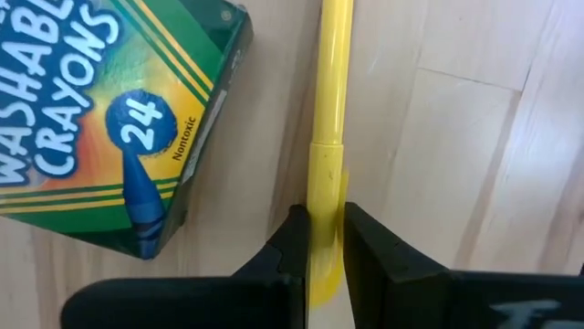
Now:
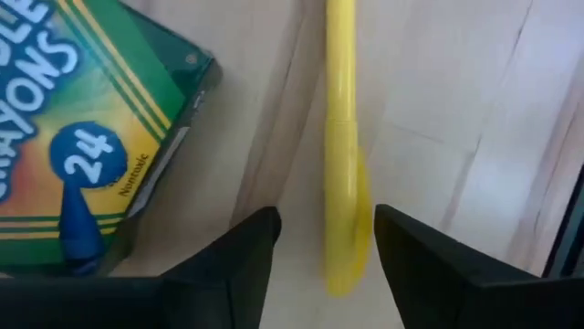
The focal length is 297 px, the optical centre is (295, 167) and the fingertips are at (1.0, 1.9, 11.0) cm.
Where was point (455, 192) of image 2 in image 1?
[496, 148]
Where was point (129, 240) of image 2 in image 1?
[183, 205]
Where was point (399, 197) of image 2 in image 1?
[434, 160]
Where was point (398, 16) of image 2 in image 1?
out of view
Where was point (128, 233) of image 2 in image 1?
[182, 198]
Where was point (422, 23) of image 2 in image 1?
out of view
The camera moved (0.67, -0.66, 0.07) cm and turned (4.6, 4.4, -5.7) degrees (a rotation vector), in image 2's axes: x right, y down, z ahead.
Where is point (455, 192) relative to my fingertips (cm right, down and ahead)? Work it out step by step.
Match in image 1: (496, 148)
Lens distortion: small
Corrected for the turn = (496, 148) rotated by (-4.6, -4.4, 5.7) degrees = (464, 190)
Parallax in x = 464 - 455 = 9 px, too small to triangulate
Depth: about 12.6 cm
Right of the camera = (x - centre x) * depth / focal length = (455 - 295) * 12.6 / 297 = 6.8 cm
Down from the camera = (y - centre y) * depth / focal length = (192 - 167) * 12.6 / 297 = 1.1 cm
Offset = (right, down, depth) - fingertips = (6.8, 1.1, 12.6) - (1.0, 1.9, 11.0) = (5.8, -0.8, 1.6) cm
Would the fingertips close on that exact spot? no
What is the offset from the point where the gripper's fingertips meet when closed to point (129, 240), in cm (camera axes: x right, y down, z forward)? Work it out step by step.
Match in image 1: (183, 205)
Lens distortion: small
Corrected for the turn = (183, 205) rotated by (-4.6, -4.4, 5.7) degrees = (150, 218)
Parallax in y = 218 - 240 = -22 px
Pixels from centre = 218 - 167 = 51 px
Depth = (focal length * move down - pixels from centre * move ahead) / parallax = (297 * (-0.66) - 51 * 0.07) / (-22) = (-196.02 - 3.57) / (-22) = -199.59 / (-22) = 9.1 cm
Right of the camera = (x - centre x) * depth / focal length = (129 - 295) * 9.1 / 297 = -5.1 cm
Down from the camera = (y - centre y) * depth / focal length = (240 - 167) * 9.1 / 297 = 2.2 cm
Offset = (right, down, depth) - fingertips = (-5.1, 2.2, 9.1) - (1.0, 1.9, 11.0) = (-6.1, 0.3, -1.9) cm
Would the fingertips close on that exact spot? no
